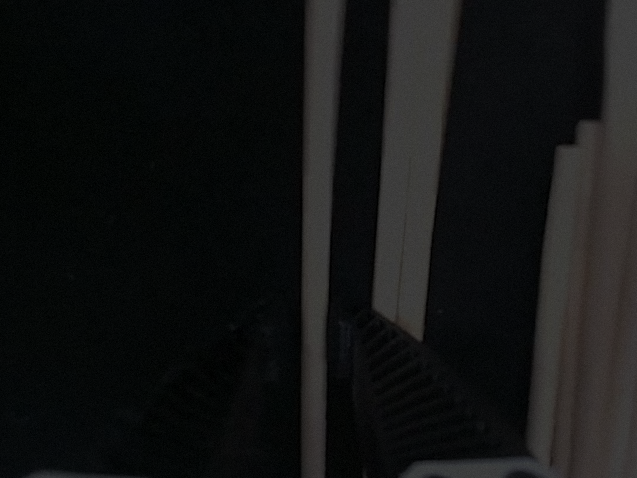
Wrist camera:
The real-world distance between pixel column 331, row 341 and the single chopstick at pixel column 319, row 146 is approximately 4.5 centimetres.
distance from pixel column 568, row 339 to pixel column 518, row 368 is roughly 1.4 centimetres
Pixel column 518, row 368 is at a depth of 13.2 centimetres.
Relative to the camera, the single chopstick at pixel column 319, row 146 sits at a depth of 11.8 centimetres.
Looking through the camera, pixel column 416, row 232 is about 12.3 centimetres away.
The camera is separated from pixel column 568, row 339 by 12.7 centimetres.
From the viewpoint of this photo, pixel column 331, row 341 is 12.3 centimetres away.
